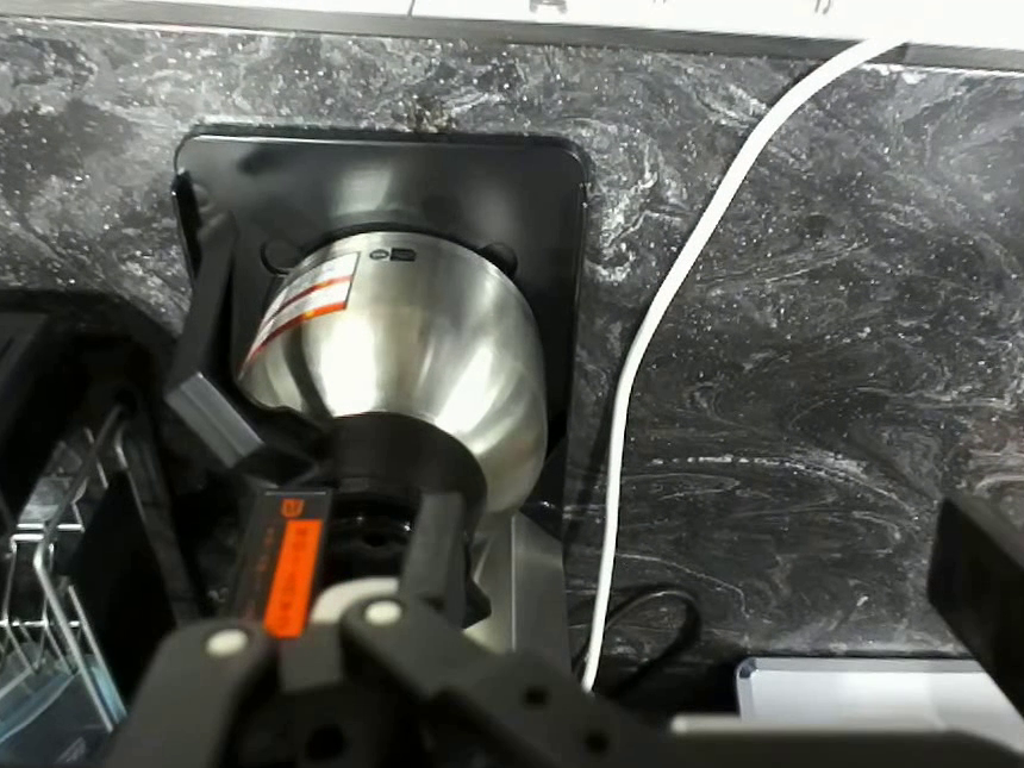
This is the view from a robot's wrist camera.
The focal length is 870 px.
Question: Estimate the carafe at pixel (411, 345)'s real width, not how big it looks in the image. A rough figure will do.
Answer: Close to 161 millimeters.

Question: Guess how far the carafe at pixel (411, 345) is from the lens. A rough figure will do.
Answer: About 426 millimeters.

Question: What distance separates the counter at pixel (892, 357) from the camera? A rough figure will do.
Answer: 581 millimeters or so.

